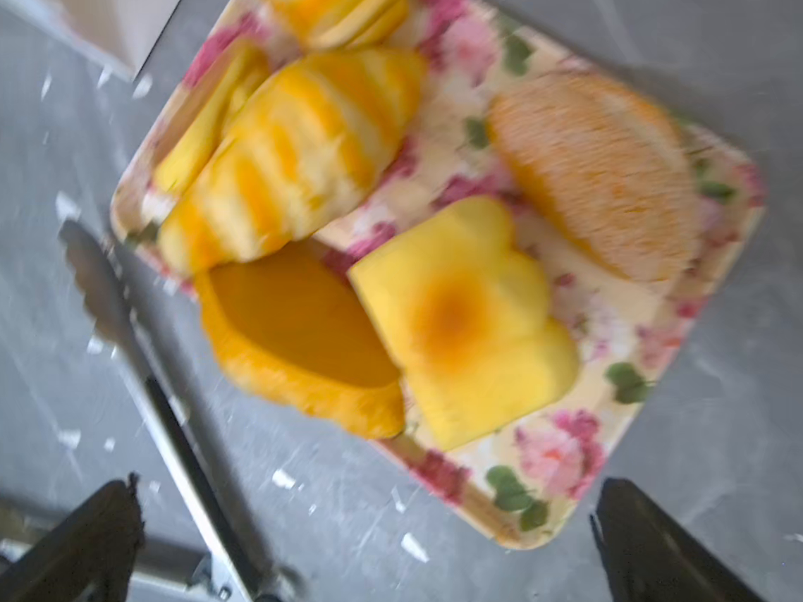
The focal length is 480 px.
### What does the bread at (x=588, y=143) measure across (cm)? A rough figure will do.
about 7 centimetres

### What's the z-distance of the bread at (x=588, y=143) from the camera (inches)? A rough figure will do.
about 8 inches

